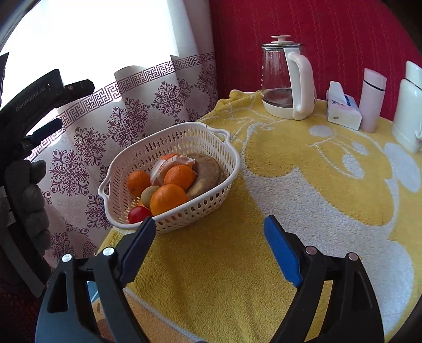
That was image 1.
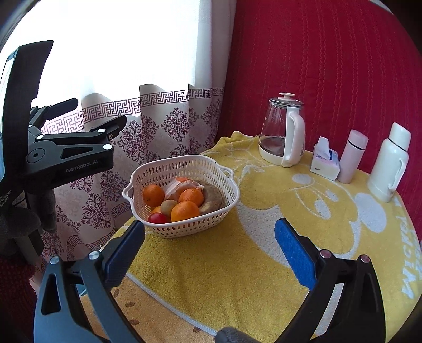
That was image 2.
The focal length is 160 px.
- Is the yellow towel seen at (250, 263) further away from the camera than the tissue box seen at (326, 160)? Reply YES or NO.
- NO
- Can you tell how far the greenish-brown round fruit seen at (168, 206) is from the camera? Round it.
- From the lens, the greenish-brown round fruit seen at (168, 206) is about 23 cm away.
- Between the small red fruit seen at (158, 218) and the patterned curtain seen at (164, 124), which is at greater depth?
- Comparing the small red fruit seen at (158, 218) with the patterned curtain seen at (164, 124), the object at greater depth is the patterned curtain.
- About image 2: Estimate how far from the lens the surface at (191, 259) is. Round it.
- The surface at (191, 259) sits 21 cm from the camera.
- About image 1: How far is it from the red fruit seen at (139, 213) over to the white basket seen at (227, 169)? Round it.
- The 3D distance between the red fruit seen at (139, 213) and the white basket seen at (227, 169) comes to 12 cm.
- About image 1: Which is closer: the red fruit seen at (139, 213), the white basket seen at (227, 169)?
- Comparing how far the red fruit seen at (139, 213) and the white basket seen at (227, 169) are from the camera, the nearer is the red fruit.
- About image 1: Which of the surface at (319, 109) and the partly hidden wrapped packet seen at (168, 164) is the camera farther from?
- Of the surface at (319, 109) and the partly hidden wrapped packet seen at (168, 164), the camera is farther from the surface at (319, 109).
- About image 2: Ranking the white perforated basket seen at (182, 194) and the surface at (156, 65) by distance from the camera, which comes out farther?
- Comparing the surface at (156, 65) and the white perforated basket seen at (182, 194), the more distant object is the surface at (156, 65).
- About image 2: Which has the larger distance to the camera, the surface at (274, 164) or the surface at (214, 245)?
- For the surface at (274, 164) versus the surface at (214, 245), the deeper object is the surface at (274, 164).
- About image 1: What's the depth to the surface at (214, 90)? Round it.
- The distance from the camera to the surface at (214, 90) is 85 cm.
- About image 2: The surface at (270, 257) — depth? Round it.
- The camera is separated from the surface at (270, 257) by 22 cm.
